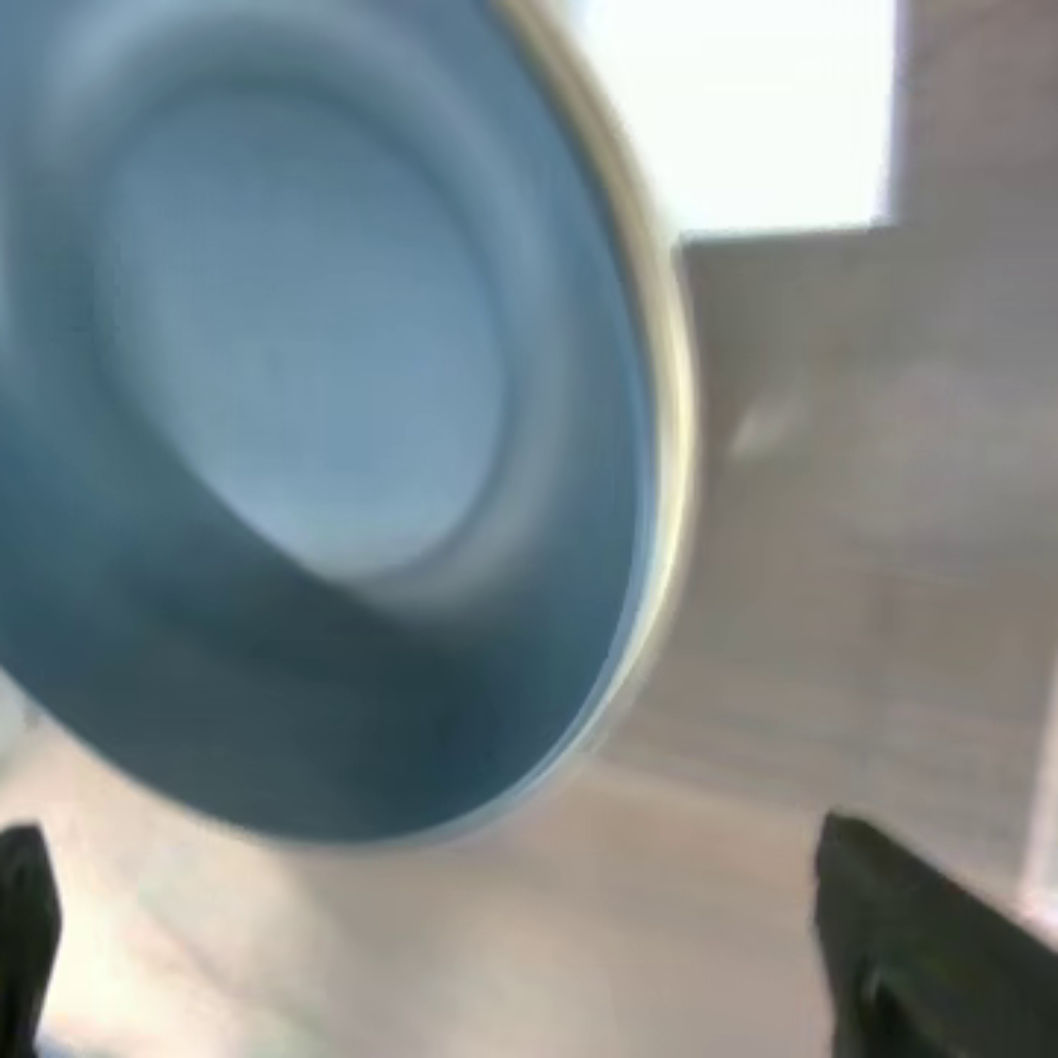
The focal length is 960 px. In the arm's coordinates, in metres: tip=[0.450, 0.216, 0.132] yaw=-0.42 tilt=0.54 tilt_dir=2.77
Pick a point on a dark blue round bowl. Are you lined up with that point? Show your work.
Dark blue round bowl: at (218, 415)
Going straight down, the gripper lands at: (753, 448)
Gap right in the picture ~ -0.128 m
Gap up in the picture ~ -0.009 m, after correcting for the viewing angle (in raw pixels, the point is above the landing spot)
Picture right, in the arm's axes = (cos(yaw), sin(yaw)) = (cos(-0.42), sin(-0.42)) = (0.913, -0.408)
Picture up, in the arm's axes = (-sin(yaw), cos(yaw)) = (0.408, 0.913)
Move = gap right * picture right + gap up * picture up = -0.128 * (0.913, -0.408) + (-0.009) * (0.408, 0.913) = (-0.121, 0.044) m
New position = tip + move = (0.450, 0.216) + (-0.121, 0.044) = (0.329, 0.260) m
Length of the move = sqrt((-0.121)**2 + 0.044**2) = 0.129 m
Lined up (within 0.02 m)? 0.129 >= 0.02, so no
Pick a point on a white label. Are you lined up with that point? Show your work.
White label: at (745, 104)
Going straight down, the gripper lands at: (753, 448)
Gap right in the picture ~ -0.011 m
Gap up in the picture ~ 0.066 m
Picture right, in the arm's axes = (cos(yaw), sin(yaw)) = (cos(-0.42), sin(-0.42)) = (0.913, -0.408)
Picture up, in the arm's axes = (-sin(yaw), cos(yaw)) = (0.408, 0.913)
Move = gap right * picture right + gap up * picture up = -0.011 * (0.913, -0.408) + 0.066 * (0.408, 0.913) = (0.017, 0.065) m
New position = tip + move = (0.450, 0.216) + (0.017, 0.065) = (0.467, 0.281) m
Length of the move = sqrt(0.017**2 + 0.065**2) = 0.067 m
Lined up (within 0.02 m)? 0.067 >= 0.02, so no
